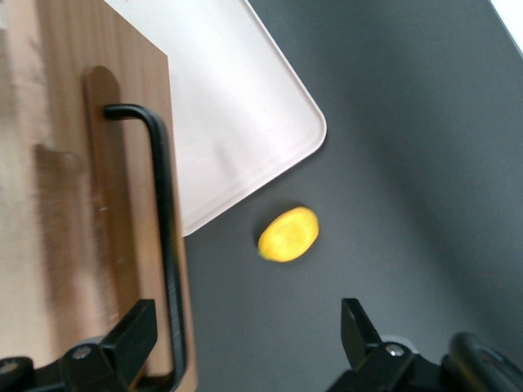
The handle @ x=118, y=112, compared to the lemon, appears on the left side in the image.
The vertical direction in the picture that takes the handle to the lemon is down.
Pushing the lemon to the handle moves it, in depth from the camera, closer
